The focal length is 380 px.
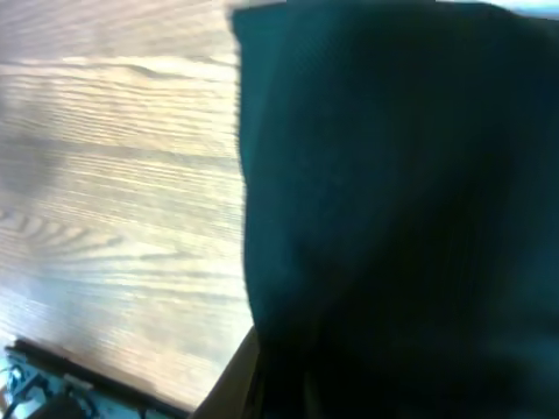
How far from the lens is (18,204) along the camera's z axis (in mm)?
421

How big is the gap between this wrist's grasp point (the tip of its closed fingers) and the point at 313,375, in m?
0.030

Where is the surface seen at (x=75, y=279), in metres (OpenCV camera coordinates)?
(-0.230, 0.079, 0.425)

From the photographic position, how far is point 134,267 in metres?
0.375

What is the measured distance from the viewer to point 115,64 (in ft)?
0.982

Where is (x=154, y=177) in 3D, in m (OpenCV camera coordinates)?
(-0.107, -0.027, 0.323)

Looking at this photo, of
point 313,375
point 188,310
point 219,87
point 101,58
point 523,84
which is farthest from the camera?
point 188,310

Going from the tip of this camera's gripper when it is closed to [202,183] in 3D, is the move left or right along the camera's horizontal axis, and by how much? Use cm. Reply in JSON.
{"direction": "left", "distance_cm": 6.3}

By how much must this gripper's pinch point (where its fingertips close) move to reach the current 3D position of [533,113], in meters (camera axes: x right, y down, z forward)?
(0.115, -0.078, 0.074)

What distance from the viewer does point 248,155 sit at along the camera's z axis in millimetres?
267

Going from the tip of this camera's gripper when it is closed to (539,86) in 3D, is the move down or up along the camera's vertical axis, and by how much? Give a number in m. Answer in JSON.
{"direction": "up", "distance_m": 0.089}

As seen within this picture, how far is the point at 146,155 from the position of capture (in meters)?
0.318

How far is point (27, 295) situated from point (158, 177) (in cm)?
30.8

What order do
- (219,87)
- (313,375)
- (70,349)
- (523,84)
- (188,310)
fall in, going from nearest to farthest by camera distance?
1. (313,375)
2. (523,84)
3. (219,87)
4. (188,310)
5. (70,349)

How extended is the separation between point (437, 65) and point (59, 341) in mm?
533

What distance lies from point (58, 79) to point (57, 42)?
0.031m

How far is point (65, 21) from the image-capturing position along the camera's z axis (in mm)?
305

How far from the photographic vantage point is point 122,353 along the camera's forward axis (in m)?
0.437

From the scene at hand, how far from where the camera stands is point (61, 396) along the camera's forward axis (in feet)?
1.469

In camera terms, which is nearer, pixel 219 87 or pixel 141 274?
pixel 219 87

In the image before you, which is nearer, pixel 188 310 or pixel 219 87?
pixel 219 87

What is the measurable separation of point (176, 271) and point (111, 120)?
0.145 m

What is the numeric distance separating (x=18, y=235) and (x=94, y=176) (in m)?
0.173

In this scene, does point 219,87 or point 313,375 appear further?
point 219,87

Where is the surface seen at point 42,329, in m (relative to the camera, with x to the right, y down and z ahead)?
(-0.313, 0.159, 0.499)

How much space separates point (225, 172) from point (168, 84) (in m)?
0.079

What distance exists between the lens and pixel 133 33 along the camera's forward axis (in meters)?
0.282
